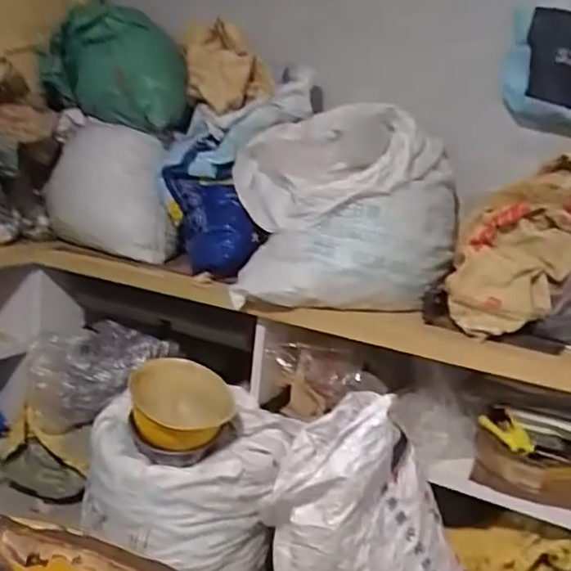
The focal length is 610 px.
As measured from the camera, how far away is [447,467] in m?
1.418

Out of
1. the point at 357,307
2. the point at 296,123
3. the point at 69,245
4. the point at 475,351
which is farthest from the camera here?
the point at 69,245

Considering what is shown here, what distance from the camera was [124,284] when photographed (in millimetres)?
1650

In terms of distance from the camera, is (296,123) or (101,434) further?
(296,123)

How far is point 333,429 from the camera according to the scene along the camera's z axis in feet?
4.455

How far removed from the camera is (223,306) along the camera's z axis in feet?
4.938

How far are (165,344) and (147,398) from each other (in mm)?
502

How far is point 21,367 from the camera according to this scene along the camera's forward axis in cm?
179.1

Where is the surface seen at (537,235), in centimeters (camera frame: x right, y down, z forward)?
(55.6, -11.1, 134.8)

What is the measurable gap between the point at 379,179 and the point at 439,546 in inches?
32.12

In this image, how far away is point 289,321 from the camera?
145.7 centimetres

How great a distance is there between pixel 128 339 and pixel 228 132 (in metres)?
0.693

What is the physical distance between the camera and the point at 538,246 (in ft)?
4.451

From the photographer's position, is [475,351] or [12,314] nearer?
[475,351]

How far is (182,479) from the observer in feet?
4.026

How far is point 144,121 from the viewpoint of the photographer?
170.5cm

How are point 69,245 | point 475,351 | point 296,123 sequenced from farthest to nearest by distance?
1. point 69,245
2. point 296,123
3. point 475,351

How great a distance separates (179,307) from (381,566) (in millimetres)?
822

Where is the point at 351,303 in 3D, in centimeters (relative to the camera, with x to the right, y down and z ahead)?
(15.3, 4.1, 141.9)

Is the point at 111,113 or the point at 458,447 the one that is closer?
the point at 458,447

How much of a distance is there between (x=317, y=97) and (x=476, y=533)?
121.9 centimetres

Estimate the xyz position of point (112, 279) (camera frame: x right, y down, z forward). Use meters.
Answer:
(-0.468, -0.017, 1.650)

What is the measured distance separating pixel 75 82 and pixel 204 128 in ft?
1.324
